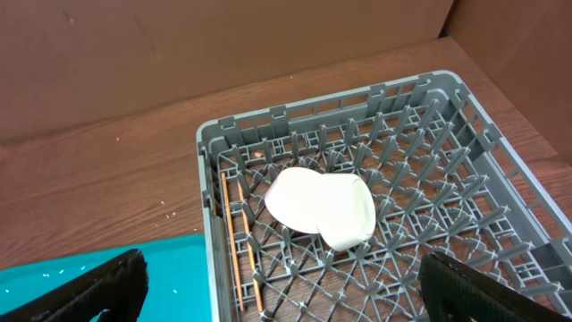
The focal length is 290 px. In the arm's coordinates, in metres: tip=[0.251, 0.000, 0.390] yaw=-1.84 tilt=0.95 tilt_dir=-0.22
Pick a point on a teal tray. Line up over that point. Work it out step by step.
Teal tray: at (177, 300)
Going straight down, the gripper lands at: (301, 312)
Offset right in the image ≈ -0.197 m
Offset up in the image ≈ 0.016 m
Image right, in the arm's axes = (cos(yaw), sin(yaw)) = (cos(-1.84), sin(-1.84)) = (-0.266, -0.964)
Image up, in the arm's axes = (-sin(yaw), cos(yaw)) = (0.964, -0.266)
Move = offset right * image right + offset up * image up = -0.197 * (-0.266, -0.964) + 0.016 * (0.964, -0.266) = (0.068, 0.186) m
New position = tip + move = (0.251, 0.000) + (0.068, 0.186) = (0.319, 0.186) m
Length of the move = sqrt(0.068^2 + 0.186^2) = 0.198 m
Lined up to begin with (within 0.02 m)? 0.198 >= 0.02, so no
